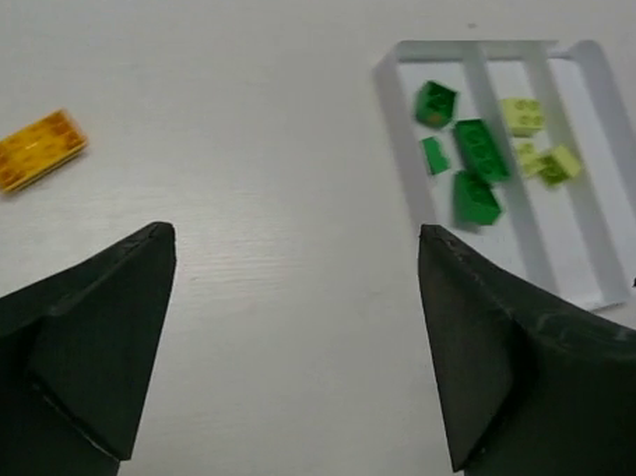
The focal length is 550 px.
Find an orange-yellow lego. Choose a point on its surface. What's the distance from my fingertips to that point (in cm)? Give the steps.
Where the fingertips would meet: at (293, 236), depth ≈ 14.9 cm
Orange-yellow lego: at (34, 151), depth ≈ 37.1 cm
Forward = object depth - fingertip depth = 37.1 - 14.9 = 22.2 cm
Right of the fingertips ≈ -18.5 cm
Down from the fingertips ≈ -3.2 cm
Total distance = √(forward² + right² + down²) = √(22.2² + (-18.5)² + (-3.2)²) = 29.1 cm
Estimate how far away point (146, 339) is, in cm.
12.6
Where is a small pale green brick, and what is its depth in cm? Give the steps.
Pixel: (524, 119)
Edges: (522, 98), (522, 136)
Apparent span = 136 - 98 = 38 px
Actual span ≈ 3.7 cm
Distance from the camera = focal length × actual span / apparent span = 550 × 3.7 / 38 = 53.6 cm
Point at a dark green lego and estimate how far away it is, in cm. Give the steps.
Pixel: (478, 148)
Edges: (463, 121), (493, 182)
Apparent span = √((493 - 463)² + (182 - 121)²) = 68 px
Actual span ≈ 6.5 cm
Distance from the camera = focal length × actual span / apparent span = 550 × 6.5 / 68 = 52.6 cm
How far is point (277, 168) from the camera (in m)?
0.450
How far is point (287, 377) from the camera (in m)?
0.399
